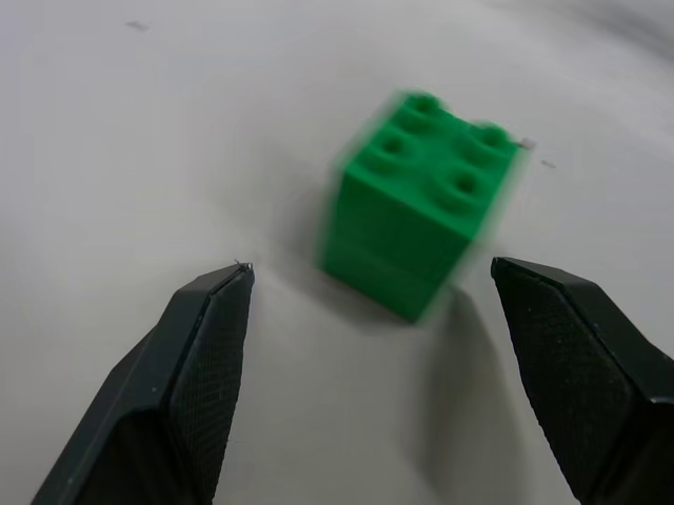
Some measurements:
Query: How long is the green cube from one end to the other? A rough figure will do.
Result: 0.05 m
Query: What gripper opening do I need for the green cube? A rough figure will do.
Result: 0.03 m
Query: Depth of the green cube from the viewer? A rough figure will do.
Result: 0.09 m
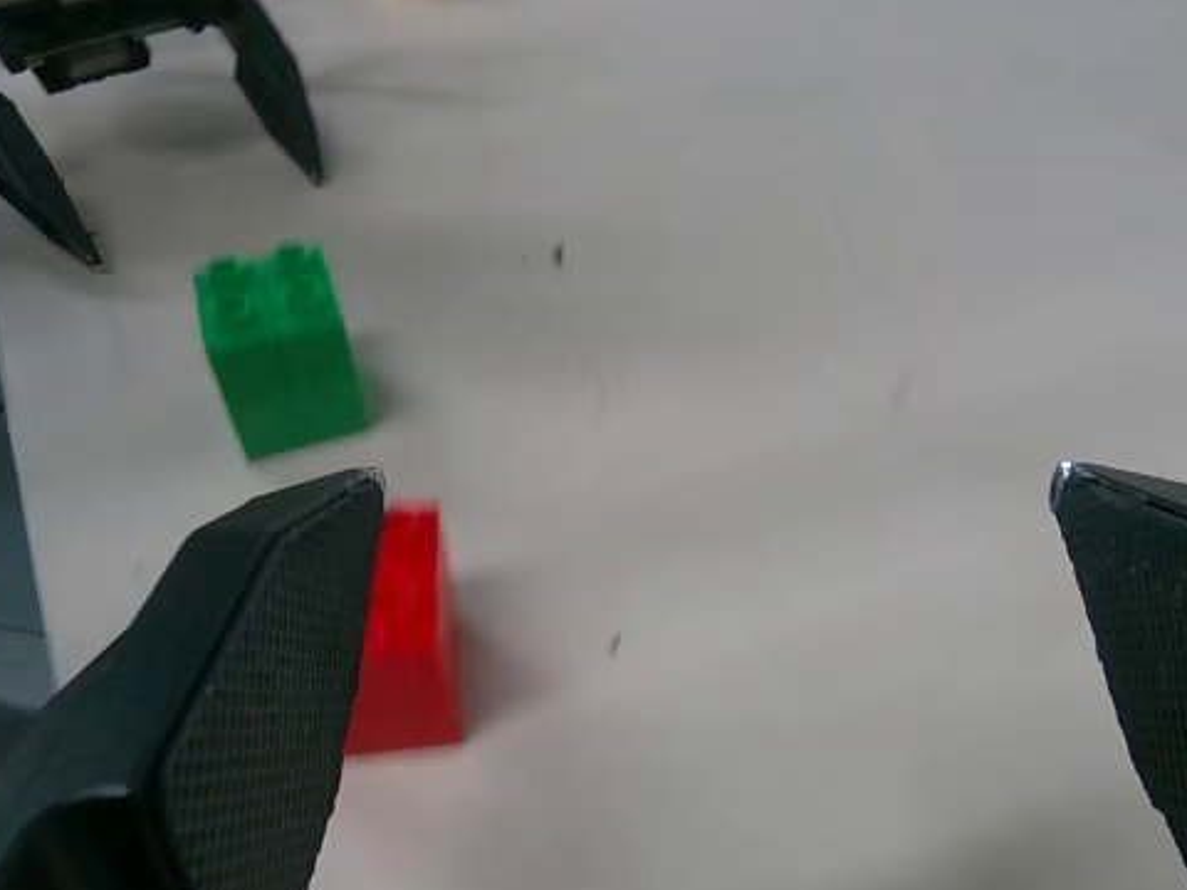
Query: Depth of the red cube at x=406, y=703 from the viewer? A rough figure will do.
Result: 0.17 m
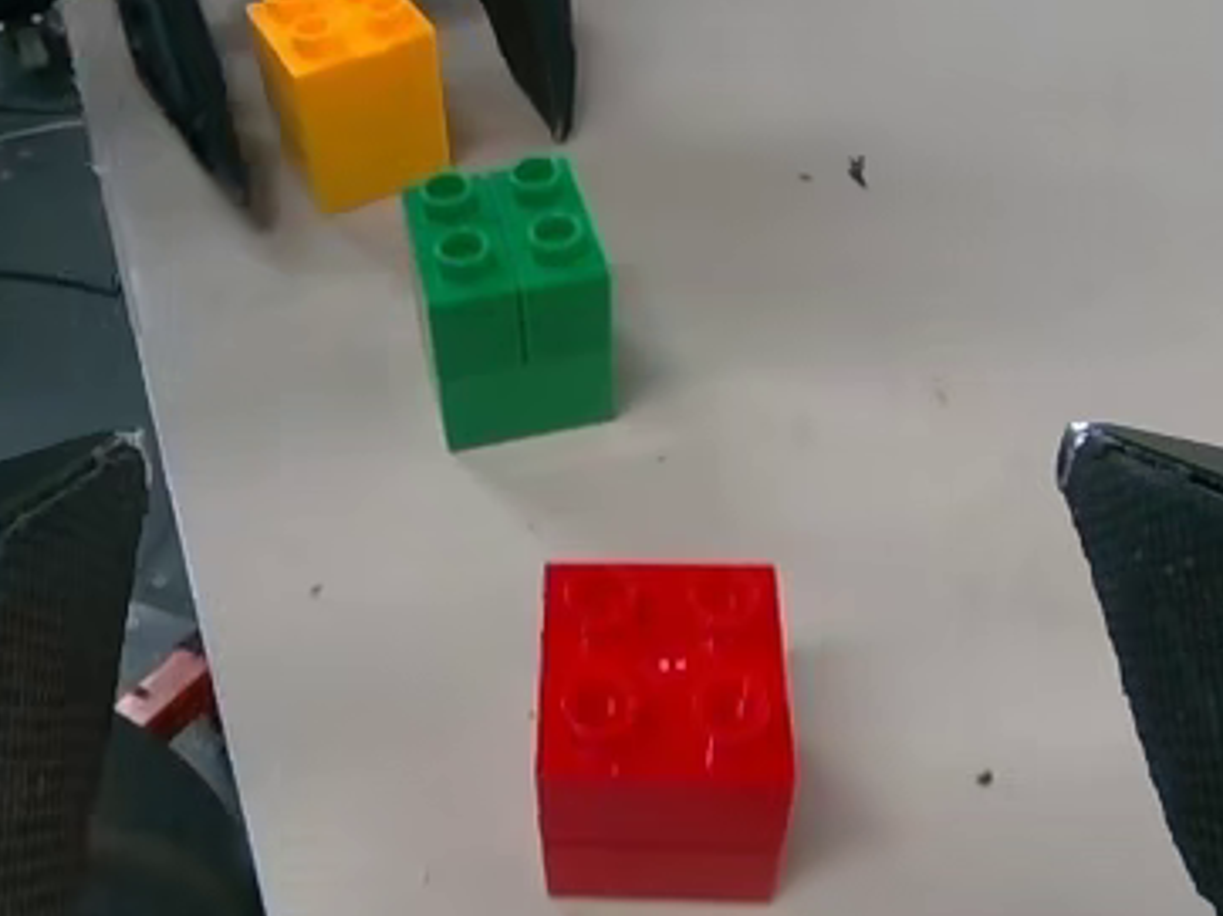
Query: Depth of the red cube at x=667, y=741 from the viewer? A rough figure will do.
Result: 0.16 m
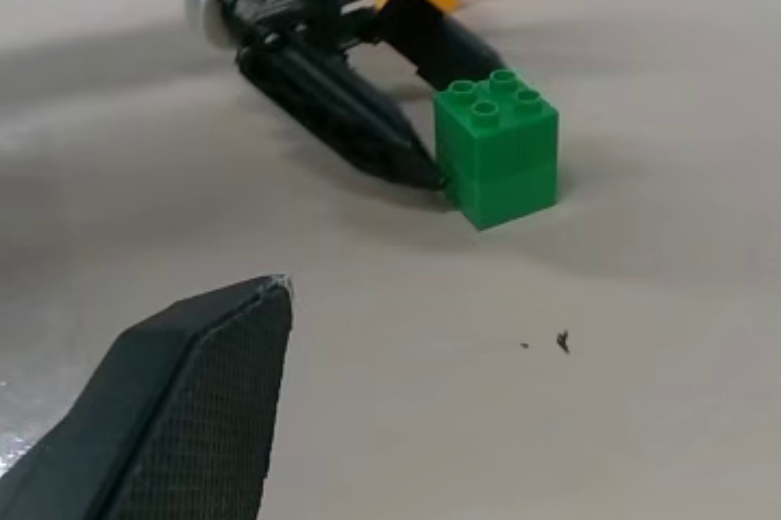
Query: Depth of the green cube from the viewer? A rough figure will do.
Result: 0.27 m
